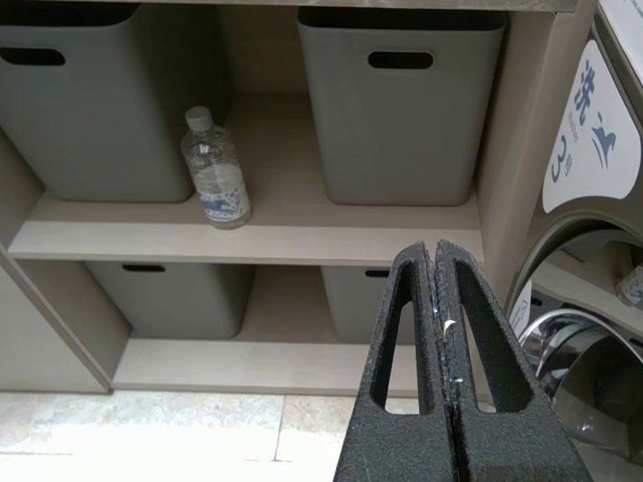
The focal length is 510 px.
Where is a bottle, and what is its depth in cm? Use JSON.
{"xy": [207, 143], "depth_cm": 70.3}
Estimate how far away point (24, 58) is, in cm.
64.6
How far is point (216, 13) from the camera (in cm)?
88.8
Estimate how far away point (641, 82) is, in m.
0.28
